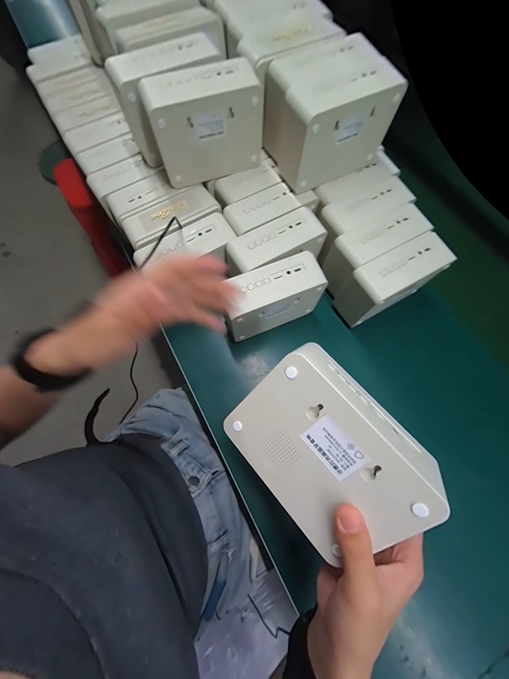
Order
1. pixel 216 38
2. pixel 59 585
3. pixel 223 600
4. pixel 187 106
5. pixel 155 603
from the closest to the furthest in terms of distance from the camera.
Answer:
1. pixel 59 585
2. pixel 155 603
3. pixel 187 106
4. pixel 216 38
5. pixel 223 600

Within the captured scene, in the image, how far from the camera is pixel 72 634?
0.480 feet

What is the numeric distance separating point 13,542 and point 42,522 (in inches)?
0.72

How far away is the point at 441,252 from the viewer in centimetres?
33.3

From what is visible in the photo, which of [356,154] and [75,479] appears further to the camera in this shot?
[356,154]

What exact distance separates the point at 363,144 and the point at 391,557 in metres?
0.457

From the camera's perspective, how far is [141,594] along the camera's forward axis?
0.185 metres

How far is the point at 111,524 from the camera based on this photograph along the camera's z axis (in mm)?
195

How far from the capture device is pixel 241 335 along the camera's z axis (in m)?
0.379

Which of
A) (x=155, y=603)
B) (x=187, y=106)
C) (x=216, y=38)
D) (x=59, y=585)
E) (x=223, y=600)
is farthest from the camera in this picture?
(x=223, y=600)

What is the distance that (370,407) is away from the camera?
0.188 m

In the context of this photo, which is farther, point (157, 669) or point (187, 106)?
point (187, 106)

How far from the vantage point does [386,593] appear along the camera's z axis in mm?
168

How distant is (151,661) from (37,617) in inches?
3.41

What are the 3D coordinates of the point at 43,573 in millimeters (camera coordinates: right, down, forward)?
(-126, 140, 148)

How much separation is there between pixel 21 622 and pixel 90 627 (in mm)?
42

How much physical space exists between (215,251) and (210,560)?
42.0 centimetres

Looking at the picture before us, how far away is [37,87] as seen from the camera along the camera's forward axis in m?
0.425

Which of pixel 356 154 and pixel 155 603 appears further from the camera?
pixel 356 154

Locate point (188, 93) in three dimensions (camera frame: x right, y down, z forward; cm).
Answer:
(-7.3, -27.1, 27.4)

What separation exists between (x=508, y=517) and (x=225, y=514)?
0.440m

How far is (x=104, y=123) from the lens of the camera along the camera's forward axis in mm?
412

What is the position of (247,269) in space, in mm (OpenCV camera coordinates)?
(-9, -92, 327)
